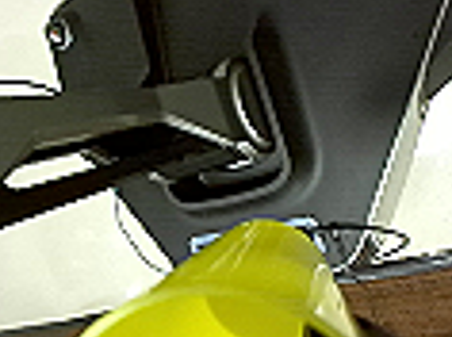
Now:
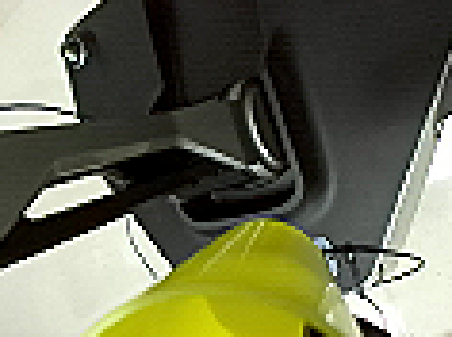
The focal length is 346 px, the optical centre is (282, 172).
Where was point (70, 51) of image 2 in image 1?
[55, 32]
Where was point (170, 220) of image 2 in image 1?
[157, 200]
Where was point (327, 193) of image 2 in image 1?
[313, 174]
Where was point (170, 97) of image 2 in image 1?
[158, 78]
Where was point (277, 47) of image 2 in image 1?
[263, 27]
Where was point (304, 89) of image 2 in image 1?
[290, 70]
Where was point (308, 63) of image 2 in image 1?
[294, 42]
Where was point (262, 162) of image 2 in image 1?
[247, 139]
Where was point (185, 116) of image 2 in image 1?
[171, 92]
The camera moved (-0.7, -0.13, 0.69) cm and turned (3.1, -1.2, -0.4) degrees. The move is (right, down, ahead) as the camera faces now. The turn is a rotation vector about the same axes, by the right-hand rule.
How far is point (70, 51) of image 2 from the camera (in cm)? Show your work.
Match in image 1: (55, 32)
Lens distortion: small
Without the rotation = (55, 32) rotated by (-3.1, 1.2, 0.4) degrees = (70, 54)
Shift in y = 54 - 51 = 3 px, too small to triangulate
Depth by eye ≈ 62.2 cm
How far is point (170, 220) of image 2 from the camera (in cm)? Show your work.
Match in image 1: (157, 200)
Lens distortion: small
Without the rotation = (157, 200) rotated by (-3.1, 1.2, 0.4) degrees = (164, 218)
Shift in x = 164 - 170 = -6 px, too small to triangulate
Depth by eye ≈ 57.8 cm
